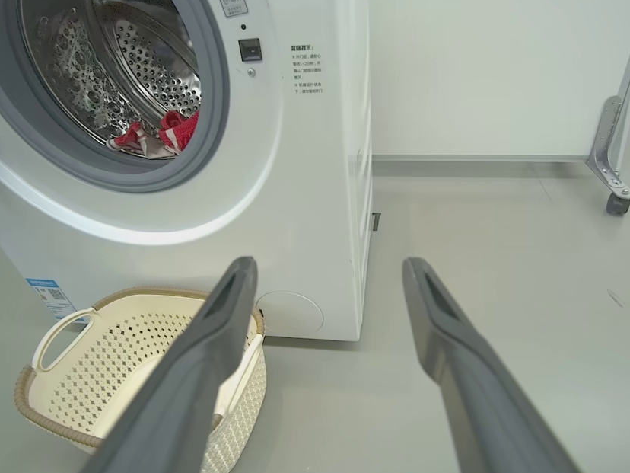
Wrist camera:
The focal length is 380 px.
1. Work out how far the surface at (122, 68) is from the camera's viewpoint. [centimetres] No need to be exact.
It's roughly 71 cm from the lens.
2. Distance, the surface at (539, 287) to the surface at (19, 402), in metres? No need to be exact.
approx 0.80 m
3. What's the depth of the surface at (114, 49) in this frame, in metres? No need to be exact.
Somewhere near 0.71 m.
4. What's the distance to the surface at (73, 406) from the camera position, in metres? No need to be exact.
The surface at (73, 406) sits about 0.50 m away.
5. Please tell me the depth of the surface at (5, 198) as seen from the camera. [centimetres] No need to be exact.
The camera is 51 cm from the surface at (5, 198).
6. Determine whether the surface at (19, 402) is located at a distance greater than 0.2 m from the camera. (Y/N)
Y
